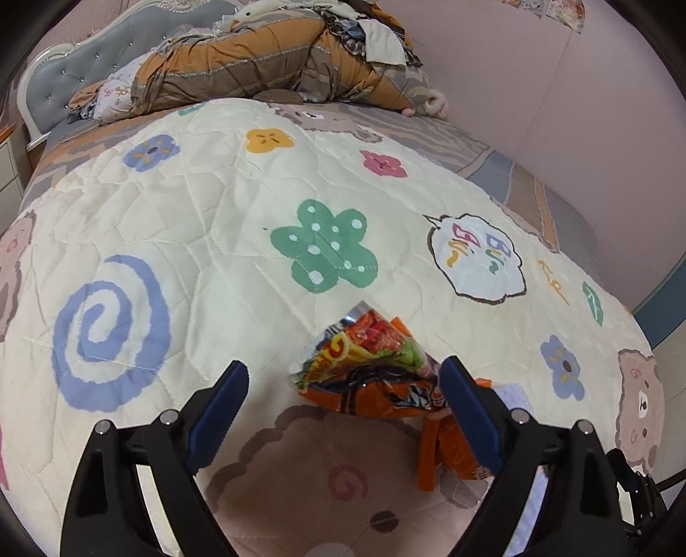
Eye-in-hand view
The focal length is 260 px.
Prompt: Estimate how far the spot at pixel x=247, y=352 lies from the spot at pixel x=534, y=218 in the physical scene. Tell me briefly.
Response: Around 79.0 centimetres, point to point.

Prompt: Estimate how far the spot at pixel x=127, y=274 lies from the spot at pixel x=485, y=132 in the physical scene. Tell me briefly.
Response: Around 156.8 centimetres, point to point.

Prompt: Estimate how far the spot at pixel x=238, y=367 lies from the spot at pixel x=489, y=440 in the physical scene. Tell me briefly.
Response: Around 9.9 centimetres, point to point.

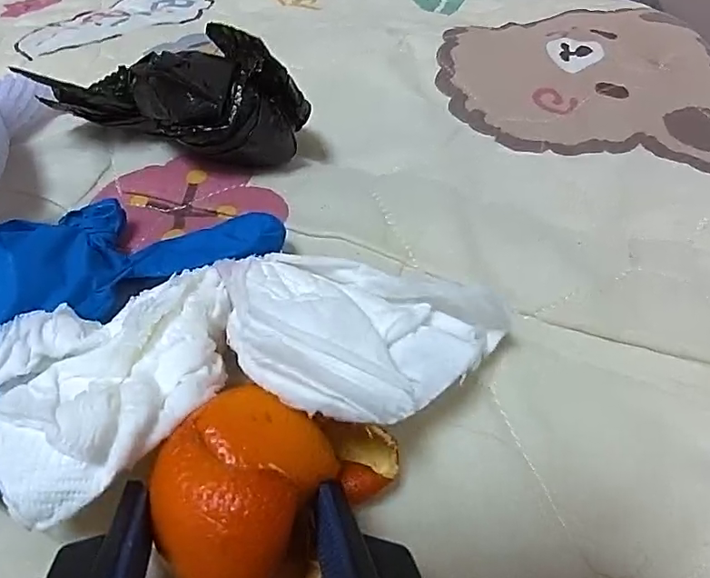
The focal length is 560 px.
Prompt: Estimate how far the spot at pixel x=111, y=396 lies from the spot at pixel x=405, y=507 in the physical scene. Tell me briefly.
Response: Around 7.8 centimetres, point to point.

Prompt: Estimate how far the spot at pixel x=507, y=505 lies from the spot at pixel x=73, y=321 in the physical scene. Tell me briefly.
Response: Around 12.6 centimetres, point to point.

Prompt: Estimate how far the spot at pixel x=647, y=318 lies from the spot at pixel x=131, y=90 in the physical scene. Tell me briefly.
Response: Around 21.7 centimetres, point to point.

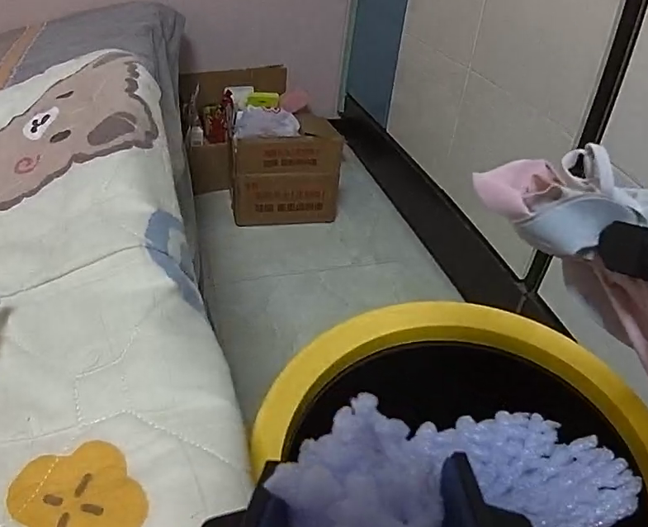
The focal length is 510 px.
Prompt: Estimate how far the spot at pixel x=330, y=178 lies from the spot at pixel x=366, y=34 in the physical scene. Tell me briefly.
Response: Around 57.0 centimetres, point to point.

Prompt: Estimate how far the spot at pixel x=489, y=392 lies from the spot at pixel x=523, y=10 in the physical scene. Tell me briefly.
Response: Around 81.2 centimetres, point to point.

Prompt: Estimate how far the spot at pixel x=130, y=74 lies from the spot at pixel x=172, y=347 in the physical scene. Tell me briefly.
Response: Around 29.2 centimetres, point to point.

